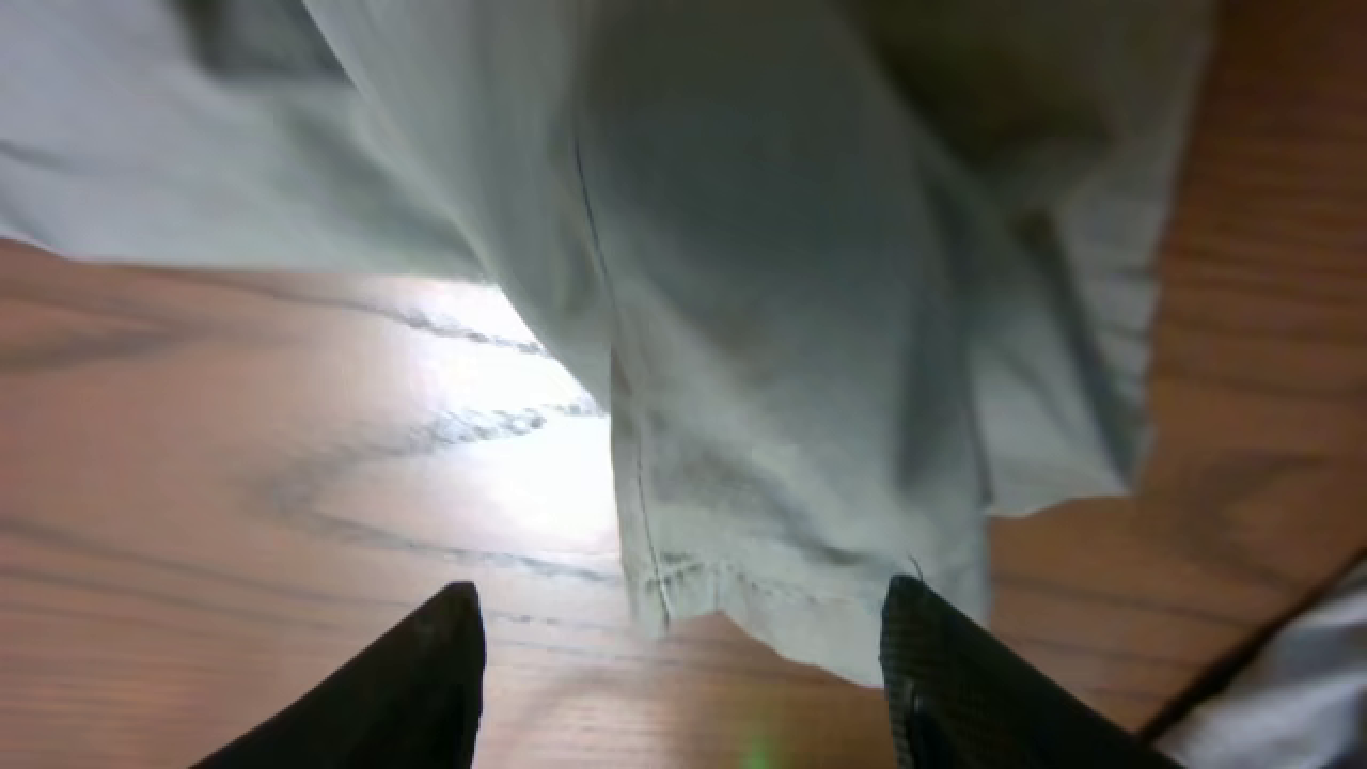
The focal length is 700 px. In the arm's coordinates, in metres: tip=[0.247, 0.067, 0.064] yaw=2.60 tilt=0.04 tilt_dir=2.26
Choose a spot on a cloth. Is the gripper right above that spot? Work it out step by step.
Cloth: at (784, 195)
Going straight down, the gripper lands at: (666, 391)
Error right in the image ~ 0.020 m
Error up in the image ~ 0.050 m
Image right, in the arm's axes = (cos(yaw), sin(yaw)) = (cos(2.60), sin(2.60)) = (-0.857, 0.516)
Image up, in the arm's axes = (-sin(yaw), cos(yaw)) = (-0.516, -0.857)
Move = error right * image right + error up * image up = 0.020 * (-0.857, 0.516) + 0.050 * (-0.516, -0.857) = (-0.043, -0.033) m
Target = tip + move = (0.247, 0.067) + (-0.043, -0.033) = (0.204, 0.034) m
Length of the move = sqrt((-0.043)**2 + (-0.033)**2) = 0.054 m
Lined up (within 0.02 m)? 0.054 >= 0.02, so no
